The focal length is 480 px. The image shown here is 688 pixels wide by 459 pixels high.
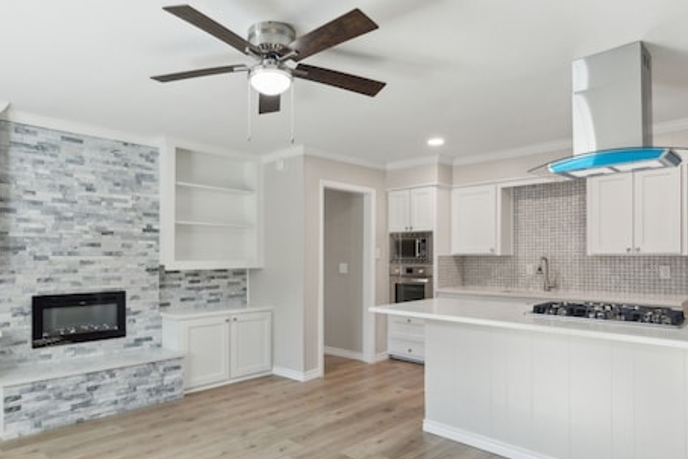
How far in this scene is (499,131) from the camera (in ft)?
15.2

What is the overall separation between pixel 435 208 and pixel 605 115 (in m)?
2.85

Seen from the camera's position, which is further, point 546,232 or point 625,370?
point 546,232

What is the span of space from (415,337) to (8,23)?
191 inches

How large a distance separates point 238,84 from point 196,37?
0.70 metres

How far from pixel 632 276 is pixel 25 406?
553cm

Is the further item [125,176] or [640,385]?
[125,176]

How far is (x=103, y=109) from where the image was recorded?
3.68 m

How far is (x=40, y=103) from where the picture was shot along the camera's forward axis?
3.48m

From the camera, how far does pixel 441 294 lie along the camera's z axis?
5657 mm

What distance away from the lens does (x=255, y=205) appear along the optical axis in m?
5.46

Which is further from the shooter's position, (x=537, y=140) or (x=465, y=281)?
(x=465, y=281)

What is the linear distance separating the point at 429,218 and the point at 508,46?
303cm

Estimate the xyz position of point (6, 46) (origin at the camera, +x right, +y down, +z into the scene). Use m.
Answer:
(-1.88, -1.02, 2.56)

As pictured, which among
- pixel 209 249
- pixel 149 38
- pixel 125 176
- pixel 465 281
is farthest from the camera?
pixel 465 281

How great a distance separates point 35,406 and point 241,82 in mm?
2832

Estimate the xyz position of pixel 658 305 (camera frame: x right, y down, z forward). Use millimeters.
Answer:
(2620, 651, 4291)

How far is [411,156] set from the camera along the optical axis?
565cm

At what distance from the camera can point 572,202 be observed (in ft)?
17.9

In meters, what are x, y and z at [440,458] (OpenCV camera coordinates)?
(0.63, 1.51, 3.15)

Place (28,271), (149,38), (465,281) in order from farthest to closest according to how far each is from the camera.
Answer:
(465,281)
(28,271)
(149,38)

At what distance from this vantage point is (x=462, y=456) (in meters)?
3.19

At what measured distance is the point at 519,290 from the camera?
220 inches
